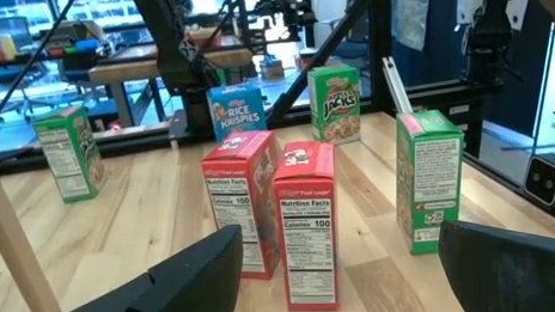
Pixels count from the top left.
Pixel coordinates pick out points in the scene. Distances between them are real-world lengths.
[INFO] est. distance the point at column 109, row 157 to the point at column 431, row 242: 23.5 in.
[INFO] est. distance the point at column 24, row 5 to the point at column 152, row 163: 165.2 in.
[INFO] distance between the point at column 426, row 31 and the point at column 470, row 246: 146.4 in.
